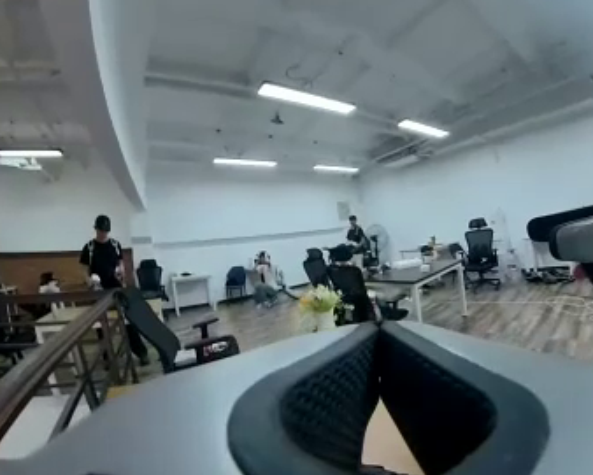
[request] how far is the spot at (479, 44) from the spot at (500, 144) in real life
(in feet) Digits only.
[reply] 8
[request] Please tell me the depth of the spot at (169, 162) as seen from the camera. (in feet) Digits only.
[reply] 19
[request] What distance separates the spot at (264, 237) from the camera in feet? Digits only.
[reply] 23
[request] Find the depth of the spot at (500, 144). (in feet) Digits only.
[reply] 14
